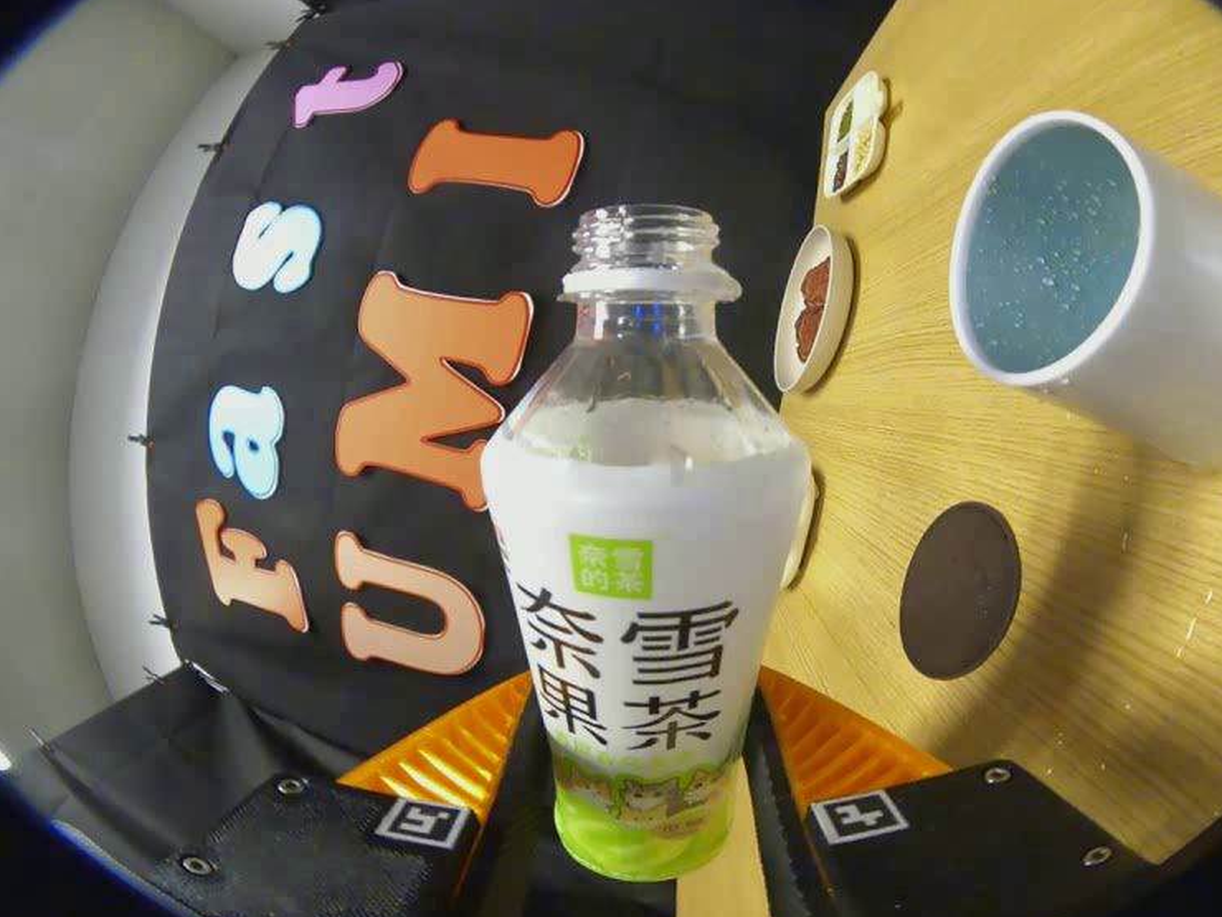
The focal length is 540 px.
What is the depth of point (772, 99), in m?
0.675
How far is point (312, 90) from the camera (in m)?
0.737
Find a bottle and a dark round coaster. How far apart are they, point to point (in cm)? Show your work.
Bottle: at (641, 456), depth ≈ 7.9 cm
Dark round coaster: at (965, 564), depth ≈ 20.9 cm
Offset across the image ≈ 15.7 cm
Depth offset = 20.9 − 7.9 = 13.0 cm
Total distance = √(offset across the image² + depth offset²) = √(15.7² + 13.0²) = 20.4 cm
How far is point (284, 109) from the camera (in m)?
0.747
